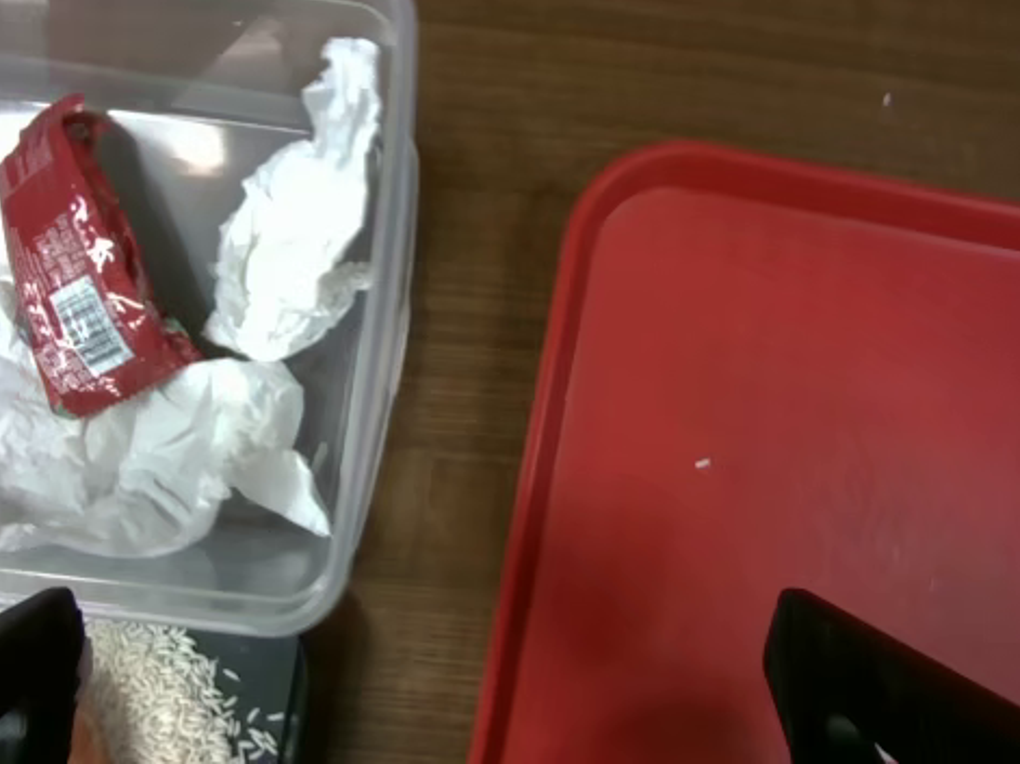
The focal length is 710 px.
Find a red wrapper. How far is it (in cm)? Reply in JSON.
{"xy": [107, 345], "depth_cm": 24.5}
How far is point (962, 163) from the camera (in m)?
0.30
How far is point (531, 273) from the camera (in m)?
0.29
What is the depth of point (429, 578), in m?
0.28
